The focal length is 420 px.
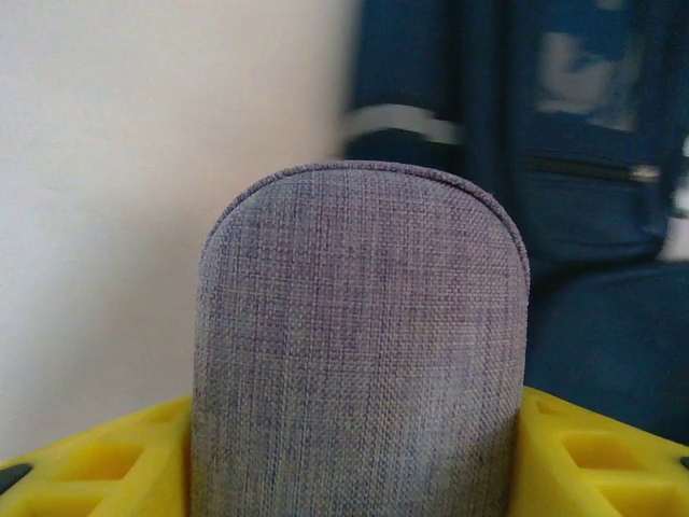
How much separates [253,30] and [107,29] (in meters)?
0.06

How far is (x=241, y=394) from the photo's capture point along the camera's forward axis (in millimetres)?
65

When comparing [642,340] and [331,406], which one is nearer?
[331,406]

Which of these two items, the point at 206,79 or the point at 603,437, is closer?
the point at 603,437

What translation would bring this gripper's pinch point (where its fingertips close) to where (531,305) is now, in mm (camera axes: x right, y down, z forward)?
(85, -13, 103)

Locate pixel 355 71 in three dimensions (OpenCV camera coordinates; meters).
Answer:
(0.005, -0.090, 0.204)

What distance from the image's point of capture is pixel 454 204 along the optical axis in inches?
2.77

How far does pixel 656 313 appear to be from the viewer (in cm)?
23.1

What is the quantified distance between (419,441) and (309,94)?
17.4 centimetres

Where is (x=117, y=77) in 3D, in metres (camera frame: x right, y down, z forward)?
(-0.087, -0.069, 0.161)

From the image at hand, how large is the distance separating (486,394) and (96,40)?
179 millimetres

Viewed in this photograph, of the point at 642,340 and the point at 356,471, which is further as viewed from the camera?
the point at 642,340

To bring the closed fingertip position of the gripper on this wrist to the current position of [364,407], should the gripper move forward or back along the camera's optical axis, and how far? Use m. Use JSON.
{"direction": "back", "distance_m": 0.029}

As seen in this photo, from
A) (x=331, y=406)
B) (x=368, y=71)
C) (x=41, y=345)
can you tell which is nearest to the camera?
(x=331, y=406)

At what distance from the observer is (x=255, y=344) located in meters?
0.07

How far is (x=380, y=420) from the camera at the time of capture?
6.5 cm

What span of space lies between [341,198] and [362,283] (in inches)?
0.55

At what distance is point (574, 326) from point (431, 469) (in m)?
0.17

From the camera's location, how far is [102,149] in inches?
6.30

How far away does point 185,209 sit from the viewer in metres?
0.18

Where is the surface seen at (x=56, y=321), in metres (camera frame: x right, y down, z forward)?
(-0.108, 0.024, 0.156)

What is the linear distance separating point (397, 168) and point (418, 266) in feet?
0.06

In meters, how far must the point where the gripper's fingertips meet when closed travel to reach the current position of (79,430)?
0.13

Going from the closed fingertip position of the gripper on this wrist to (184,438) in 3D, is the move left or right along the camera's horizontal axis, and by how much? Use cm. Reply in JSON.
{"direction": "left", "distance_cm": 3.0}

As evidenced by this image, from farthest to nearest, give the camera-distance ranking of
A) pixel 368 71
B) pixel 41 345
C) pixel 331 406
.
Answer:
pixel 368 71
pixel 41 345
pixel 331 406

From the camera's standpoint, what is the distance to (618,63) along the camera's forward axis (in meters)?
0.22

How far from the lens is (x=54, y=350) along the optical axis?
0.514ft
